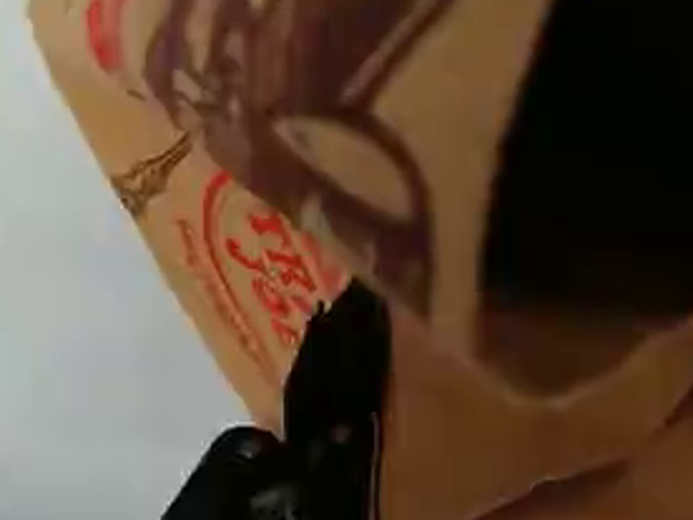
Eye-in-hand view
The additional distance from the camera to the spot at pixel (16, 413), beyond the spot at pixel (51, 202), is 3.8 inches.
Between the spot at pixel (139, 503) and the spot at pixel (18, 468), the distance is 4.1 inches.
The spot at pixel (18, 468) has a depth from the camera of 21.3 inches.
The estimated depth of the spot at pixel (139, 503) from the camera is 22.5 inches.
Comparing how far the spot at pixel (121, 350) and the spot at pixel (84, 518) are from the camera, the farther is the spot at pixel (84, 518).
The spot at pixel (21, 297) is at a depth of 17.8 inches.
